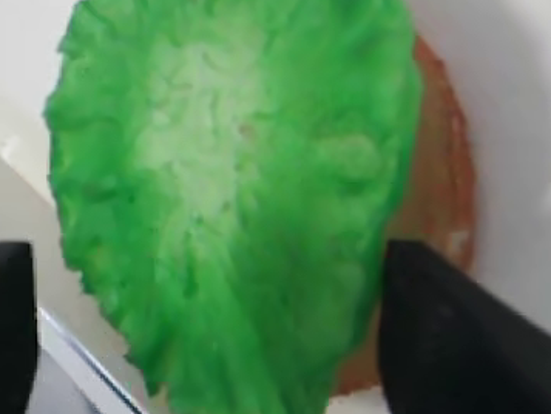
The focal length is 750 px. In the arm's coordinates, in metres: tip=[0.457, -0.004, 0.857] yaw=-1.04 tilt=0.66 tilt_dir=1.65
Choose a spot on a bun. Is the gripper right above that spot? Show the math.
Bun: at (452, 176)
Going straight down, the gripper lands at: (235, 277)
Error right in the picture ≈ 0.021 m
Error up in the picture ≈ 0.013 m
Picture right, in the arm's axes = (cos(yaw), sin(yaw)) = (cos(-1.04), sin(-1.04)) = (0.506, -0.862)
Picture up, in the arm's axes = (-sin(yaw), cos(yaw)) = (0.862, 0.506)
Move = error right · picture right + error up · picture up = 0.021 · (0.506, -0.862) + 0.013 · (0.862, 0.506) = (0.022, -0.012) m
New position = tip + move = (0.457, -0.004) + (0.022, -0.012) = (0.479, -0.016) m
Distance to move = √(0.022² + (-0.012)²) = 0.025 m
Lined up (within 0.02 m)? 0.025 ≥ 0.02, so no
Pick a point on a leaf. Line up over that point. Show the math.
Leaf: at (229, 144)
Going straight down, the gripper lands at: (235, 277)
Error right in the picture ≈ -0.002 m
Error up in the picture ≈ 0.023 m
Picture right, in the arm's axes = (cos(yaw), sin(yaw)) = (cos(-1.04), sin(-1.04)) = (0.506, -0.862)
Picture up, in the arm's axes = (-sin(yaw), cos(yaw)) = (0.862, 0.506)
Move = error right · picture right + error up · picture up = -0.002 · (0.506, -0.862) + 0.023 · (0.862, 0.506) = (0.019, 0.013) m
New position = tip + move = (0.457, -0.004) + (0.019, 0.013) = (0.476, 0.009) m
Distance to move = √(0.019² + 0.013²) = 0.023 m
Lined up to begin with (within 0.02 m)? 0.023 ≥ 0.02, so no
